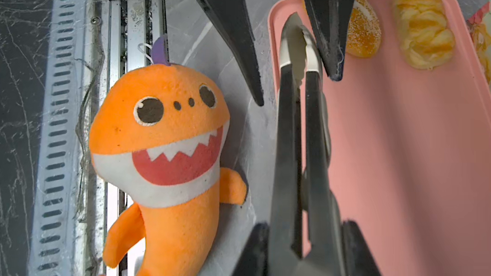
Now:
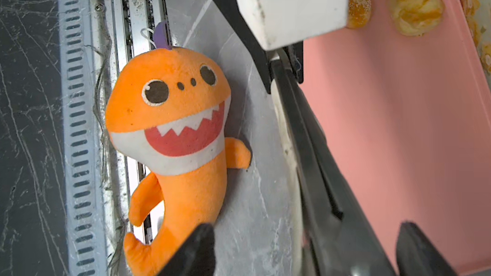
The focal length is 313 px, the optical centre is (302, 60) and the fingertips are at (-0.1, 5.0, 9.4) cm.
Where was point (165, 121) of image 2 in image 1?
[157, 144]
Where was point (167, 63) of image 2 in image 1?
[165, 79]
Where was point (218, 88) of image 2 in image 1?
[217, 111]
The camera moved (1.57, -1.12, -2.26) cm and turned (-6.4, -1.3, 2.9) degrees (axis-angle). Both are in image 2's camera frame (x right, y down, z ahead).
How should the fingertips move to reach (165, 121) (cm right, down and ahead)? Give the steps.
In image 1: (157, 144)
Lens distortion: small
Without the rotation = (157, 144) rotated by (6.4, 1.3, -2.9) degrees = (172, 114)
Parallax in x = 172 - 165 = 7 px, too small to triangulate
Depth by eye ≈ 29.1 cm
Right of the camera ≈ -12.9 cm
Down from the camera ≈ 5.3 cm
Offset = (right, down, depth) - fingertips = (-12.9, 5.3, 29.1) - (-0.1, 5.0, 9.4) = (-12.8, 0.3, 19.7) cm
Between the fingers? no
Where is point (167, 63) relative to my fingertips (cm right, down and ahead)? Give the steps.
In image 1: (165, 79)
Lens distortion: small
Without the rotation = (165, 79) rotated by (6.4, 1.3, -2.9) degrees = (174, 51)
Parallax in y = 51 - 63 = -12 px
Pixels from centre = 51 - 60 = -9 px
Depth = (focal length · move down - pixels from centre · move ahead) / parallax = (313 · (-1.12) - (-9) · (-2.26)) / (-12) = (-350.56 - 20.34) / (-12) = -370.9 / (-12) = 30.9 cm
Right of the camera ≈ -13.5 cm
Down from the camera ≈ 0.2 cm
Offset = (right, down, depth) - fingertips = (-13.5, 0.2, 30.9) - (-0.1, 5.0, 9.4) = (-13.4, -4.8, 21.5) cm
Between the fingers? no
